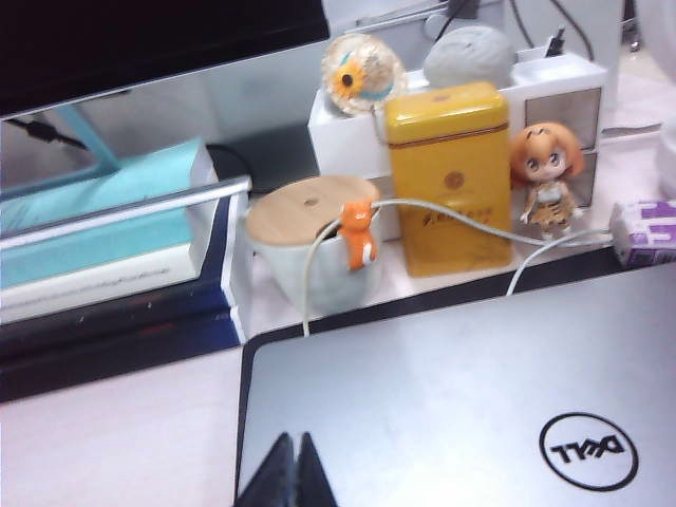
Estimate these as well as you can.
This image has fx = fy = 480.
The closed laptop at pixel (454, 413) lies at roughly 24 cm from the camera.
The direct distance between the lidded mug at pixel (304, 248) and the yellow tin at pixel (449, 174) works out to 12 cm.
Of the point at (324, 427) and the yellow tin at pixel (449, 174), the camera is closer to the point at (324, 427).
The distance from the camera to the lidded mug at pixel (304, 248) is 32 cm.
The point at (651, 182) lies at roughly 45 cm from the camera.
